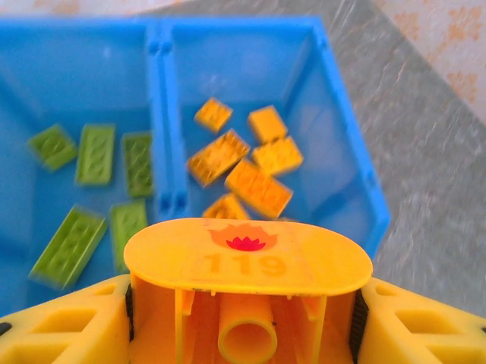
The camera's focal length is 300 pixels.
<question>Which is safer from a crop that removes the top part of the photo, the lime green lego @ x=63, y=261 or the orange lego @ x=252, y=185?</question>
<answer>The lime green lego.</answer>
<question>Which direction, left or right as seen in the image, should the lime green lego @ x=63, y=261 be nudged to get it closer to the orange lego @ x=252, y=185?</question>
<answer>Right.</answer>
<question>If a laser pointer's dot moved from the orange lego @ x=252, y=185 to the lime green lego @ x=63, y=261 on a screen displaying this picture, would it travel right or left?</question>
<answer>Left.</answer>
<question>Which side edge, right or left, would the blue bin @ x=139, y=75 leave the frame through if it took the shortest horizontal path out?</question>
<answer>Left.</answer>
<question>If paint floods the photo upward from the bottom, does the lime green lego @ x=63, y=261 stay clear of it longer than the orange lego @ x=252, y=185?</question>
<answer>No.</answer>
